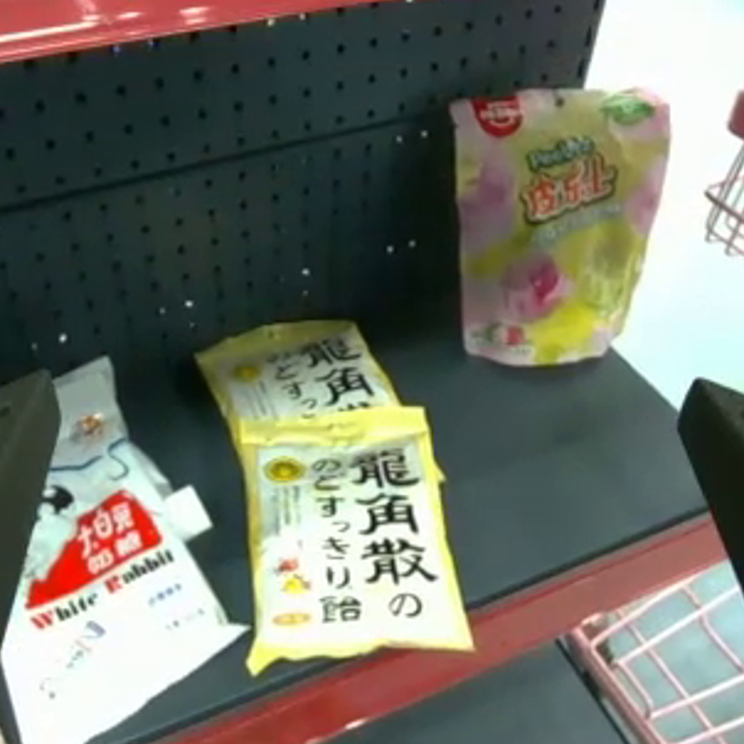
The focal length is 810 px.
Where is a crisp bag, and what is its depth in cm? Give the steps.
Pixel: (565, 151)
Endpoints: (559, 89), (572, 360)
Apparent span = √((572 - 559)² + (360 - 89)²) = 271 px
Real span ≈ 20.3 cm
Distance = focal length · real span / apparent span = 810 · 20.3 / 271 = 60.7 cm
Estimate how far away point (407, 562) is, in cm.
50.2
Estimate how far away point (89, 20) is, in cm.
16.7
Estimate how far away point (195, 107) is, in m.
0.527
